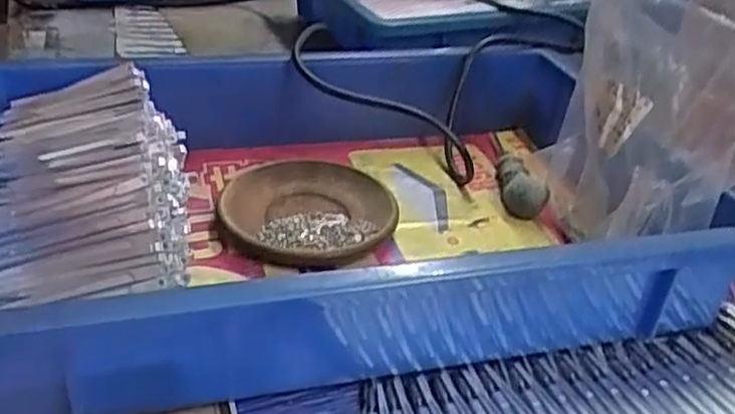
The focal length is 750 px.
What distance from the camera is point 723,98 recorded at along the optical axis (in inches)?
16.36

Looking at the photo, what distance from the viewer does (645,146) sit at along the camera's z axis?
1.481 feet

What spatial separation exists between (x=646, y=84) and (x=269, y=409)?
29.0cm

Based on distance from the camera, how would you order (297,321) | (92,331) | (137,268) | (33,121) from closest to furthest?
(92,331) → (297,321) → (137,268) → (33,121)

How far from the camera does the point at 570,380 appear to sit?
1.266 ft

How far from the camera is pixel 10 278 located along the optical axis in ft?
1.25

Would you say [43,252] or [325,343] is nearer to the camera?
[325,343]

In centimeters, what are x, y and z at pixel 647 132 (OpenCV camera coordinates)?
(16.7, -4.5, 44.9)

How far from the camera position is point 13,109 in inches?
19.27

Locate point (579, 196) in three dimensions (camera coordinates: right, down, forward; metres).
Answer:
(0.142, -0.007, 0.504)

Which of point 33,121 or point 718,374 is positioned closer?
point 718,374

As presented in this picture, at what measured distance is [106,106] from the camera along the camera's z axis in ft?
1.54

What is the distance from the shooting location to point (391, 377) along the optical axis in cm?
38.4

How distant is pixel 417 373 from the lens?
15.28 inches

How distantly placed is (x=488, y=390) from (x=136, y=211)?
204 mm

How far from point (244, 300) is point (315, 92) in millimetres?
280

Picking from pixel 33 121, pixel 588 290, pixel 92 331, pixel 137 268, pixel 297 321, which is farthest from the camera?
pixel 33 121

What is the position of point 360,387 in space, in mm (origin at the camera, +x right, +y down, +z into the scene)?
(-3, 91, 379)

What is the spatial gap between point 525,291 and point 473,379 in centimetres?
5.2

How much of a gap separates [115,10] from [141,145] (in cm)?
46.8

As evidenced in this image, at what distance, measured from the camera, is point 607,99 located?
1.531ft

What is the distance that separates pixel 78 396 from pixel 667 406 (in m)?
0.28
